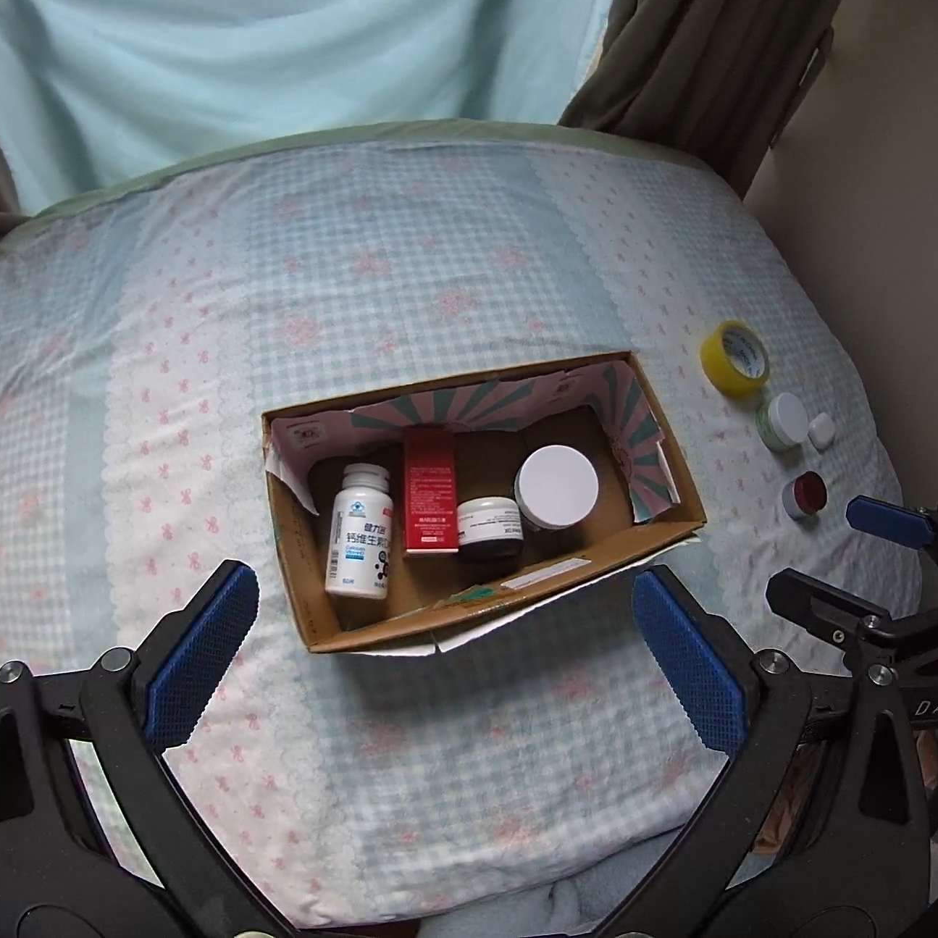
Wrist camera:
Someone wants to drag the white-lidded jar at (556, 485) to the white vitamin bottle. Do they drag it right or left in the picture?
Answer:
left
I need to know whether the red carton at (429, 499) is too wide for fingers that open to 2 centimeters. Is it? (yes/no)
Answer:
yes
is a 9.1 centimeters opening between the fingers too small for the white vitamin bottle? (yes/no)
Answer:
no
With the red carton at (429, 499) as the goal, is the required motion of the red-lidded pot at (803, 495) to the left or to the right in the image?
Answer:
left
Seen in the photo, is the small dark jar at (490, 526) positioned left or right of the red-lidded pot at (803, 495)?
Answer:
left
